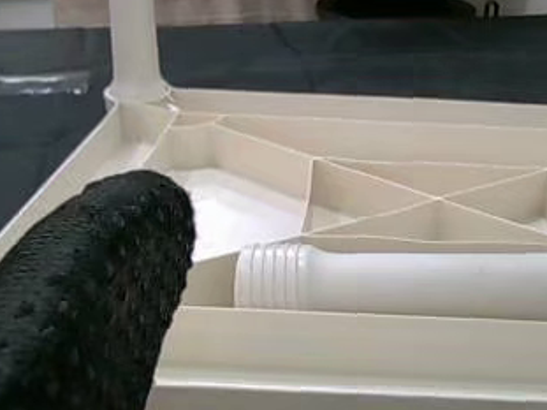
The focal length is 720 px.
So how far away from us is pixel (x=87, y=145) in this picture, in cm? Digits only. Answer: 47.4
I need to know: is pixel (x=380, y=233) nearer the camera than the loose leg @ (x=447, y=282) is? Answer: no
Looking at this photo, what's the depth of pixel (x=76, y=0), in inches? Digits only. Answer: 44.7
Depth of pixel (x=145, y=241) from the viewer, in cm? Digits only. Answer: 8.8
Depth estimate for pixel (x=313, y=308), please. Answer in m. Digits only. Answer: 0.293
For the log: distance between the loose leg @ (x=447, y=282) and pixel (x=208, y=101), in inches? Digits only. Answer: 11.4
